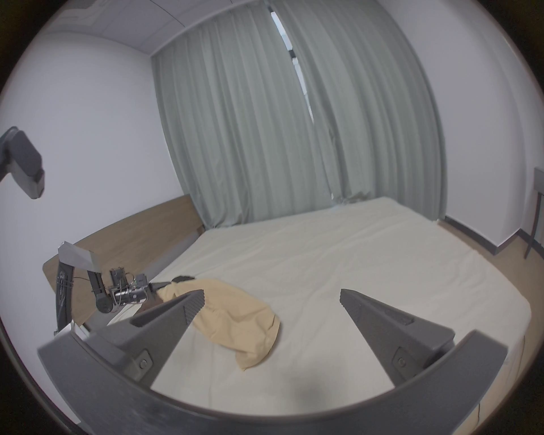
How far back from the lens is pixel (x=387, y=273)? 18.2 in
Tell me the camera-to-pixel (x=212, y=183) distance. 57.8 in
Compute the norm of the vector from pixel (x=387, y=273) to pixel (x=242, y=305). 21.7 in
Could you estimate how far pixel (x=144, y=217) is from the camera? 37.6 in
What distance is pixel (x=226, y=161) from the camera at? 53.0 in
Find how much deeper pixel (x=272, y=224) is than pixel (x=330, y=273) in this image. 29.2 in
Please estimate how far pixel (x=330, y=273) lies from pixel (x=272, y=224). 31.5 in
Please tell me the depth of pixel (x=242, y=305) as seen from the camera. 16.5 in
